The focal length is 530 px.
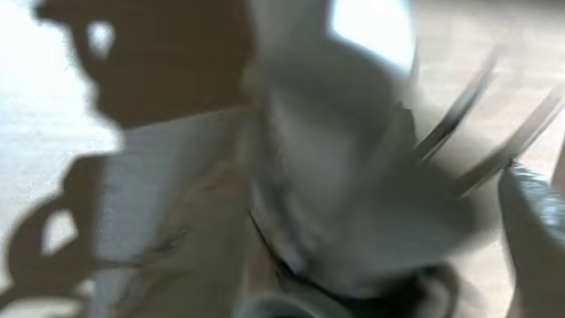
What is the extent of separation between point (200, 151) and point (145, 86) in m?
0.060

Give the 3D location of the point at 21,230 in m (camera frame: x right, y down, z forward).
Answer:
(-0.182, 0.051, 0.387)

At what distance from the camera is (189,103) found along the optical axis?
39.3 centimetres

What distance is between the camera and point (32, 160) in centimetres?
37.5

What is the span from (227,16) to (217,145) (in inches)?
3.62

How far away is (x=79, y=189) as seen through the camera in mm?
390

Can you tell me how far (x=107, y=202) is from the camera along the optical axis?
398 mm

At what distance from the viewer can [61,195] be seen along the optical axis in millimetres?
387

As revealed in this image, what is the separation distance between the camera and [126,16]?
0.363 metres

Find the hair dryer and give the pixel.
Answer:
(345, 185)

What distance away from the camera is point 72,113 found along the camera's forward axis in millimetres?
374

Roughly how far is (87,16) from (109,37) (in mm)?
18

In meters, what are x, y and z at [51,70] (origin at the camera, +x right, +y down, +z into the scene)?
(-0.147, -0.055, 0.363)

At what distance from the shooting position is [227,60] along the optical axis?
389 millimetres

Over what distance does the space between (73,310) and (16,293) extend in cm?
4.1
